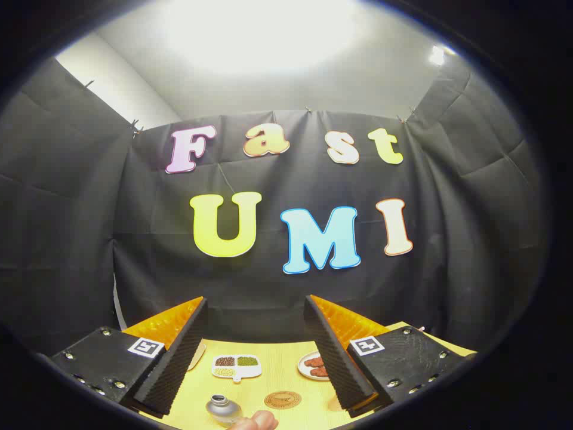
Operator: Based on this photo, what's the distance between the spot at pixel 368,104 and the spot at pixel 140,254 in cm? Number only.
Robot: 284.6
Operator: Does the spot at pixel 154,171 fall at a range of less than 200cm from the camera?
Robot: yes
Operator: Can the camera see the white divided dish right now?
Robot: yes
